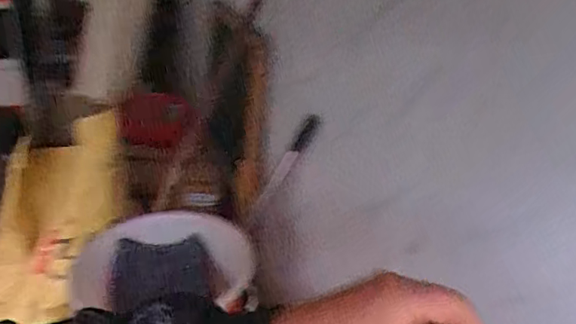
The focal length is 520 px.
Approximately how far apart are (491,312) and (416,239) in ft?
0.667

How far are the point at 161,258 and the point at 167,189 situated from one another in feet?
1.345

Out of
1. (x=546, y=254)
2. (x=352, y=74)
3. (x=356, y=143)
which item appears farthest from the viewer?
(x=356, y=143)

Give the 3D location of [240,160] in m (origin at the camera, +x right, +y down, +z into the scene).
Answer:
(-0.130, -0.003, 1.420)

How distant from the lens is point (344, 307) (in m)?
0.362

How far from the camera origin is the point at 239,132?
1265 millimetres

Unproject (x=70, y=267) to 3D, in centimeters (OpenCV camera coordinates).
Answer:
(-55.5, 27.0, 132.9)

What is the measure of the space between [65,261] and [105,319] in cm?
103.5

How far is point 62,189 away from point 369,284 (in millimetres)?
1309

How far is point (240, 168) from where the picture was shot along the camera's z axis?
1.435 metres

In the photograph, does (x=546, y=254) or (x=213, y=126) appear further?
(x=213, y=126)

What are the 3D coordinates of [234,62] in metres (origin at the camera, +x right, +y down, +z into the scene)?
(-0.099, -0.184, 0.959)

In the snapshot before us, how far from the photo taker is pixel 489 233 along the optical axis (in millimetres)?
745

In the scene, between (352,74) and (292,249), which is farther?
(292,249)

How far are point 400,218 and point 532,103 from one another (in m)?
0.333

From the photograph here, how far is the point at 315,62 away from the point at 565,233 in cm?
55.9

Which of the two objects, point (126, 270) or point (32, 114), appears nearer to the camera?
point (126, 270)

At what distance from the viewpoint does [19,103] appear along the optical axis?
167.6 cm

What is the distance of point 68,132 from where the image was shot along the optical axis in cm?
139.8

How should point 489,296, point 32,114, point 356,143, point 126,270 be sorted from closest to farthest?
point 489,296 < point 356,143 < point 126,270 < point 32,114

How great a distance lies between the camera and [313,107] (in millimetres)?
1118

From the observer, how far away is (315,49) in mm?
985

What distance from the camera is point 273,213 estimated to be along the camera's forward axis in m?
1.436
